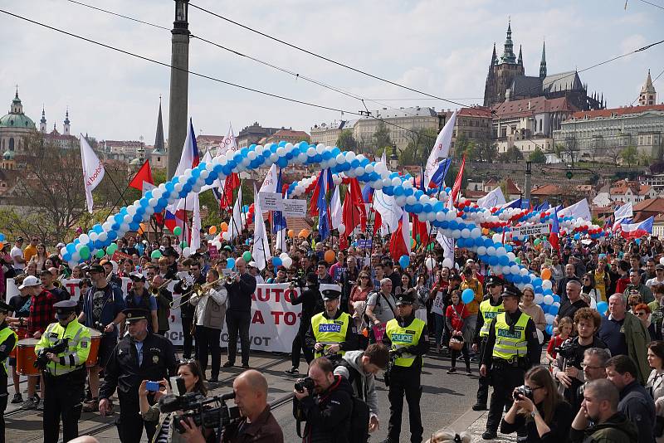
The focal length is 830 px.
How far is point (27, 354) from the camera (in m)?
8.930
